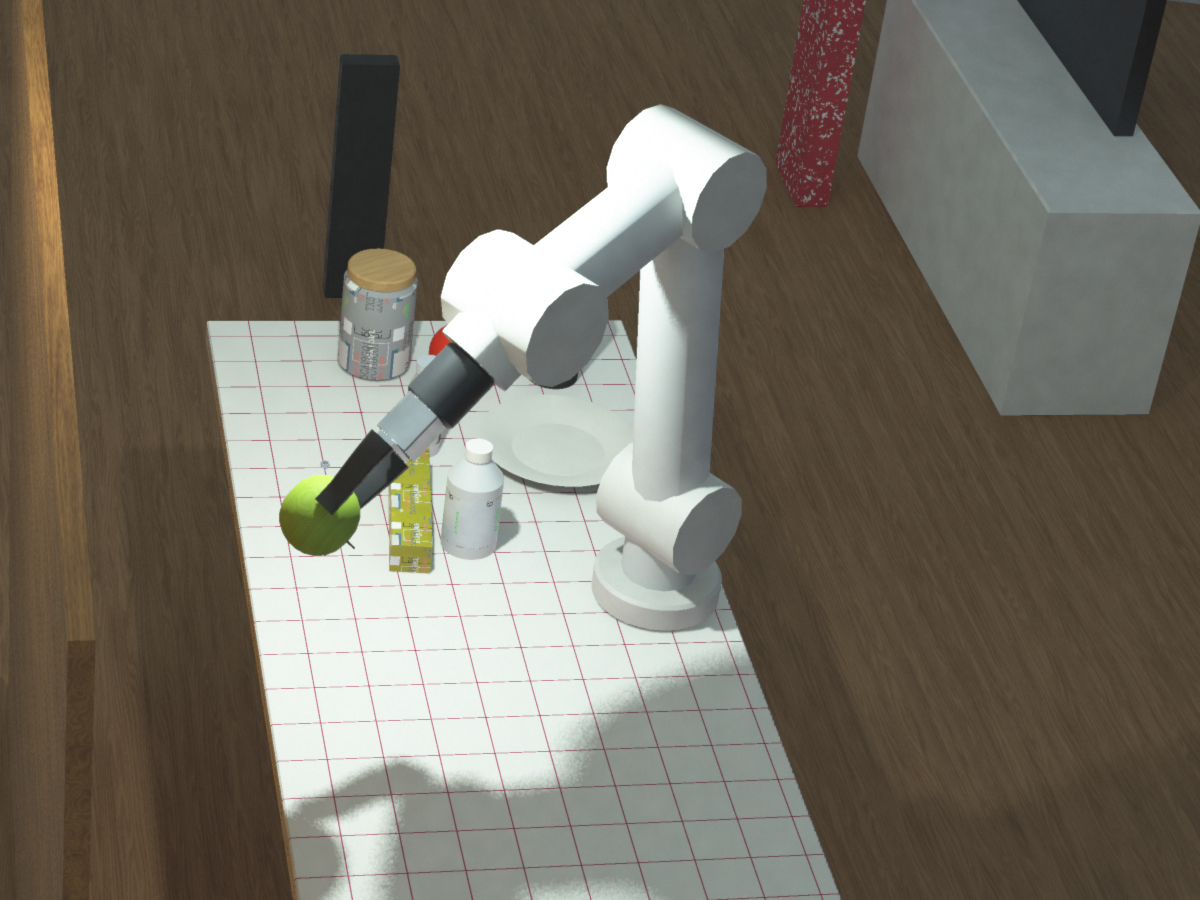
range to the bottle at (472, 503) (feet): 10.3
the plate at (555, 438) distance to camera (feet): 11.2
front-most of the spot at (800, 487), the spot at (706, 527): spot at (706, 527)
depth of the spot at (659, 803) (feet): 9.4
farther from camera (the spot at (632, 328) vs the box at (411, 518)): spot at (632, 328)
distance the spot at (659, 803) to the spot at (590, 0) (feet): 10.8
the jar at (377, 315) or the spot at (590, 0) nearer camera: jar at (377, 315)
